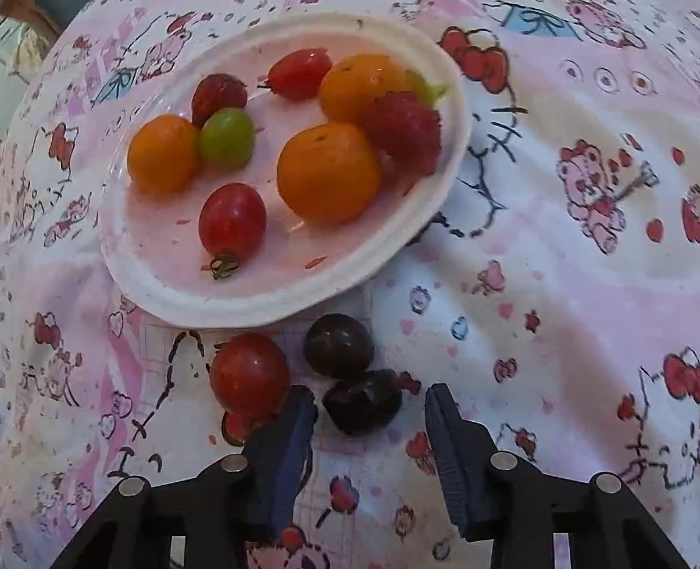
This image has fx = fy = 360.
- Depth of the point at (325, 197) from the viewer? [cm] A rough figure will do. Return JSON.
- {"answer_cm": 13}
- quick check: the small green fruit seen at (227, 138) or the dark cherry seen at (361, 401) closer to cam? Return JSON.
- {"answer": "dark cherry"}
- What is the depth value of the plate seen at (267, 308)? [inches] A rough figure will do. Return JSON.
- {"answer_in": 5}
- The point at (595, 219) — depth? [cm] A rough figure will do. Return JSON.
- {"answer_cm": 12}
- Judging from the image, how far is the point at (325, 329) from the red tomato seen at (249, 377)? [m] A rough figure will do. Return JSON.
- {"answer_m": 0.03}
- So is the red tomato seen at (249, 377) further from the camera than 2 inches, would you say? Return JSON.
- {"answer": true}
